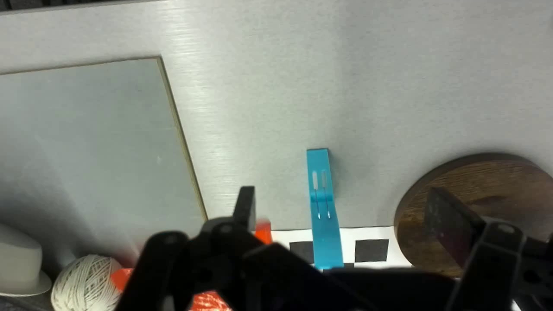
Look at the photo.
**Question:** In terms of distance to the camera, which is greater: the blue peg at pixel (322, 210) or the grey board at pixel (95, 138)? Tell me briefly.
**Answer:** It's the grey board.

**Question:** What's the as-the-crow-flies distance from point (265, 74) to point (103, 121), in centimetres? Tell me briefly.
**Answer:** approx 17.8cm

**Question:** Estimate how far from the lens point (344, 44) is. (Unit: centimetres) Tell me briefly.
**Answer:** About 27.3cm.

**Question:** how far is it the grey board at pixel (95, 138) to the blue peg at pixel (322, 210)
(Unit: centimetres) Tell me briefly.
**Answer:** It's about 25.2cm.

